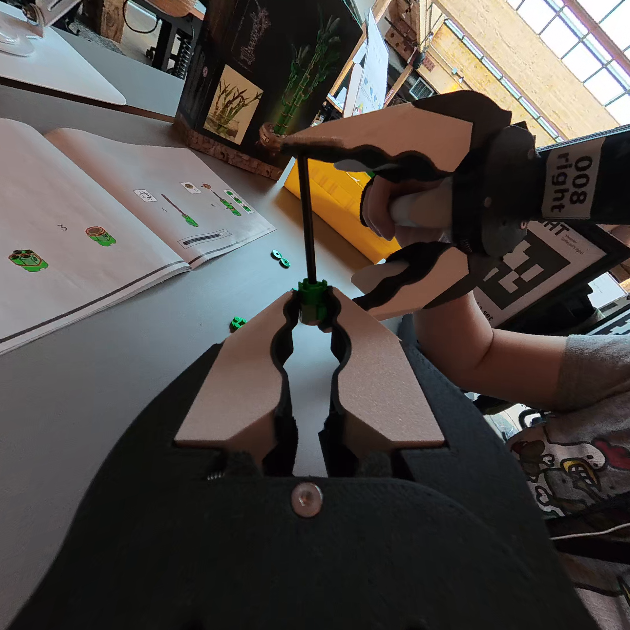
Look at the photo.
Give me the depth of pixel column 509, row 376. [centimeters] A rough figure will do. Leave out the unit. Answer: 36
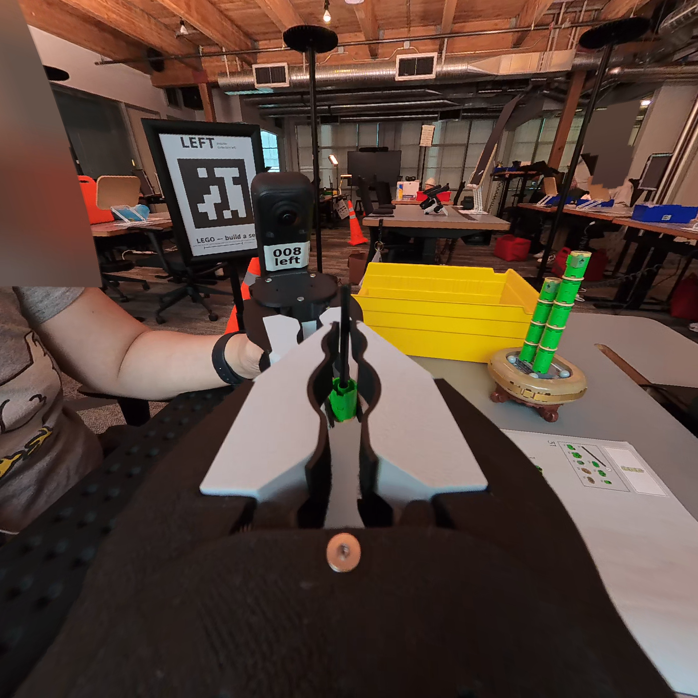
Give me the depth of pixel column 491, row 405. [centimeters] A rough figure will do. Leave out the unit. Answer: 37
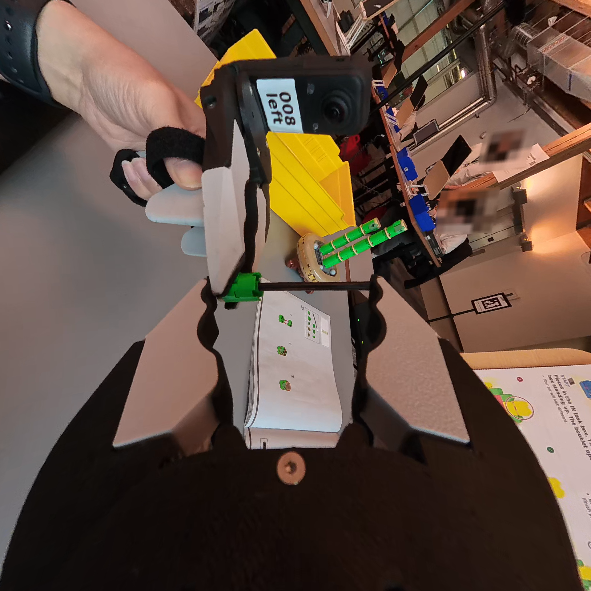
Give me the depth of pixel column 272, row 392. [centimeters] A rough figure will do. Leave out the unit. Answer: 30
